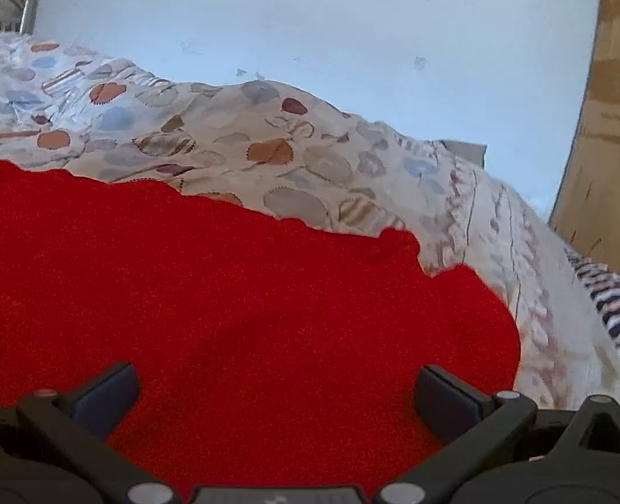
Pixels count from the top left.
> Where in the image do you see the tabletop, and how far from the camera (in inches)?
can't see any tabletop
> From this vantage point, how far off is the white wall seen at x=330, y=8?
approximately 50.9 inches
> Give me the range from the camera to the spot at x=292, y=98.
approximately 26.6 inches
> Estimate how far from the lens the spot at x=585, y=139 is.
approximately 46.2 inches
